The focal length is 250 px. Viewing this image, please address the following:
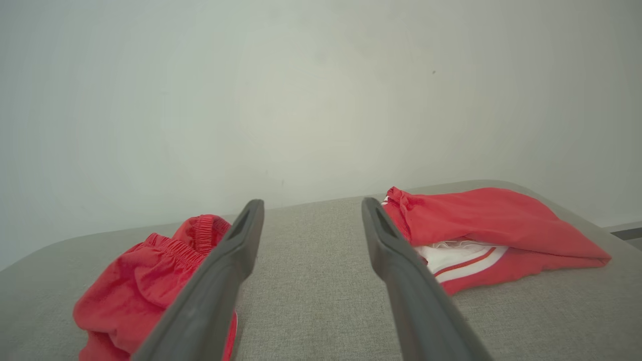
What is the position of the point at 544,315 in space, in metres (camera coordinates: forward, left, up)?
(0.200, -0.190, -0.100)

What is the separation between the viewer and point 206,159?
0.609 metres

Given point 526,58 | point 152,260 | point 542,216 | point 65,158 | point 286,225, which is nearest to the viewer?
point 152,260

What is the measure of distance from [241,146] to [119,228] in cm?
46.0

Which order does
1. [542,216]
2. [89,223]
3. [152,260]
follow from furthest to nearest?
[89,223] > [542,216] > [152,260]

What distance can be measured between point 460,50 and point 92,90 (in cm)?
83.5

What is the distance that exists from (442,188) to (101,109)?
0.791m

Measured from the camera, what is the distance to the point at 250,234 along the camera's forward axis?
90 millimetres

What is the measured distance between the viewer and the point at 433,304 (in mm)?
64

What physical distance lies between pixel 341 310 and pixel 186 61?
1.942 feet

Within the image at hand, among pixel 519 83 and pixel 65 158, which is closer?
pixel 519 83

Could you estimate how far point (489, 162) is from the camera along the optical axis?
59.0cm

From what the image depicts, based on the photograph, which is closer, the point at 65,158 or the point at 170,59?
the point at 170,59

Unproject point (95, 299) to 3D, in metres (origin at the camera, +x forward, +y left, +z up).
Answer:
(0.208, 0.201, -0.090)

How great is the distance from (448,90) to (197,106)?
566 millimetres

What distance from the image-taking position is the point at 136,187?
25.36 inches

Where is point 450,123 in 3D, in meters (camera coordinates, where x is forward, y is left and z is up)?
(0.560, -0.295, 0.173)

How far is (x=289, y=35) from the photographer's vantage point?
506 millimetres

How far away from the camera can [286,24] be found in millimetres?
498

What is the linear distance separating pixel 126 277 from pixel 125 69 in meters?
0.548

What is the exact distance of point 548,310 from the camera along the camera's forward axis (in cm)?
20.4

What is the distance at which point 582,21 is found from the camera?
46.9cm

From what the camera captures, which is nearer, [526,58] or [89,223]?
[526,58]
